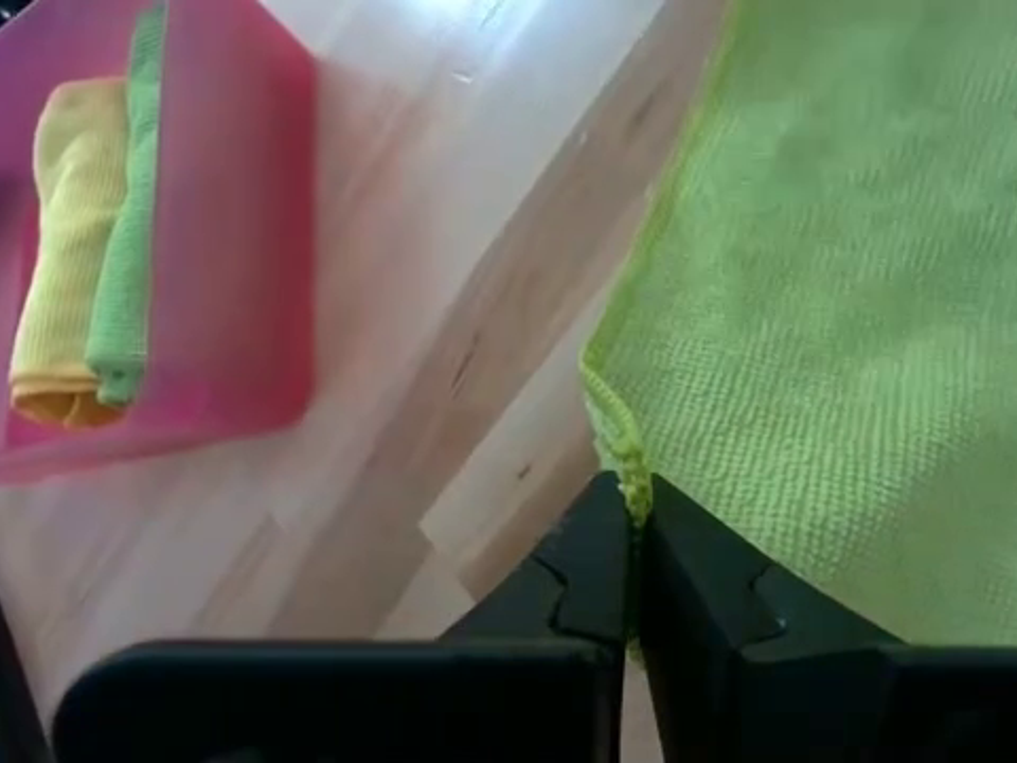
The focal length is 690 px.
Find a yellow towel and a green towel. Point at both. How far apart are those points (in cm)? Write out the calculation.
Yellow towel: at (85, 128), depth: about 28.8 cm
Green towel: at (117, 331), depth: about 23.5 cm
Gap across the image: about 10.4 cm
Depth gap = 28.8 - 23.5 = 5.3 cm
Distance = sqrt(gap across the image^2 + depth gap^2) = sqrt(10.4^2 + 5.3^2) = 11.7 cm
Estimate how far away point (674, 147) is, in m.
0.20
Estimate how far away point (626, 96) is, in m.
0.21
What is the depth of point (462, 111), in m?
0.25
